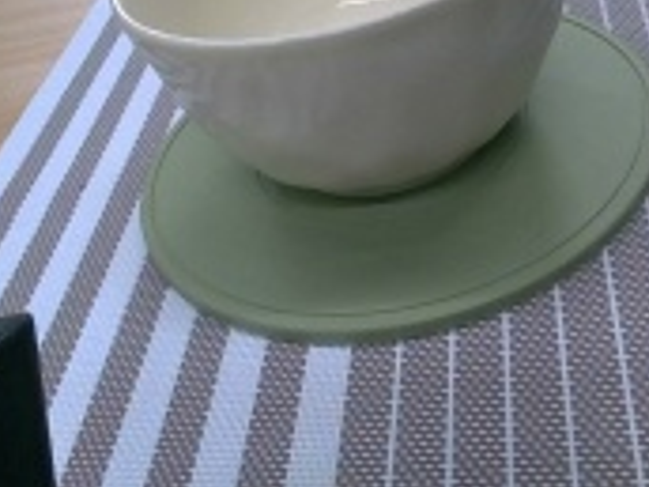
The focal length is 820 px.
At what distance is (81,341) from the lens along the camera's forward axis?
0.752 feet

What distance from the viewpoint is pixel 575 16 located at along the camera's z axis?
0.276 m

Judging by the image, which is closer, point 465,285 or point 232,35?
point 465,285

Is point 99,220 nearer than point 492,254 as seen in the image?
No

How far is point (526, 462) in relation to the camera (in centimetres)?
16.5

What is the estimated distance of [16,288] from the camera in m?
0.255

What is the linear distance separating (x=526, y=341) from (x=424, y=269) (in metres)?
0.033

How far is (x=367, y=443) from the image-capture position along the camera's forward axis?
17.9cm

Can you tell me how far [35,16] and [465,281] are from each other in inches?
11.70

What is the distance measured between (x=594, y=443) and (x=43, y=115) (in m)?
0.253

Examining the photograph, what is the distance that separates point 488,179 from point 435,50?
5.8cm

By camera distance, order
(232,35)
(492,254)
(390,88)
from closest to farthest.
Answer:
(390,88) → (492,254) → (232,35)

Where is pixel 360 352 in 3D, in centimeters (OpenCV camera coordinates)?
(0.9, 2.7, 19.9)

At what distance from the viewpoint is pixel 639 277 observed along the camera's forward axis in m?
0.193

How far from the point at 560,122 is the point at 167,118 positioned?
0.143 meters

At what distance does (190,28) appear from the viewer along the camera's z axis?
0.246 m

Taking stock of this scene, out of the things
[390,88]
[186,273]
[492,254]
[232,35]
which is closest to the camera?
[390,88]

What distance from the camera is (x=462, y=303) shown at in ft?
0.644

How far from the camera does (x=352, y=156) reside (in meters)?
0.200

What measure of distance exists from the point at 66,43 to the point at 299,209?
195 mm

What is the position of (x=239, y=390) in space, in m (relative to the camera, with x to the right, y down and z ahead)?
(-0.020, 0.036, 0.200)

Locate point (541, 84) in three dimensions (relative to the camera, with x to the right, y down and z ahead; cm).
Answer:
(6.7, -4.9, 25.2)

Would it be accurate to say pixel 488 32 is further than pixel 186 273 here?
No
